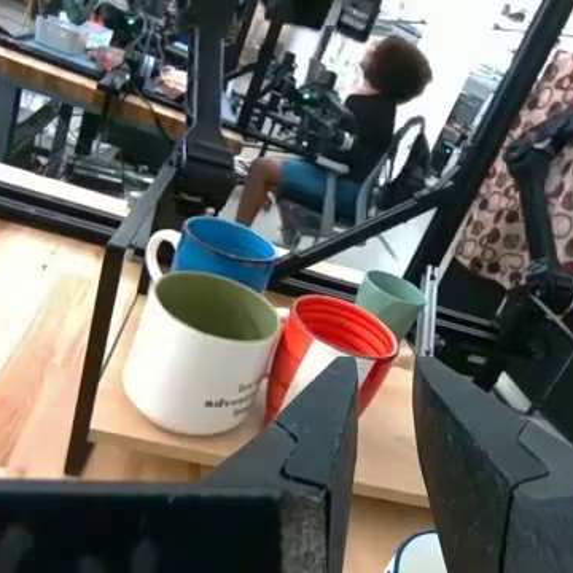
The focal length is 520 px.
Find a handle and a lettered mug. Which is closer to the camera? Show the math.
Handle: at (166, 236), depth ≈ 47.5 cm
Lettered mug: at (204, 344), depth ≈ 33.8 cm
Comparison: 33.8 < 47.5
Closer: lettered mug
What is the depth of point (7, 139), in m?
1.554
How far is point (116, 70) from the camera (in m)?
1.632
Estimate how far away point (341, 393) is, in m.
0.085
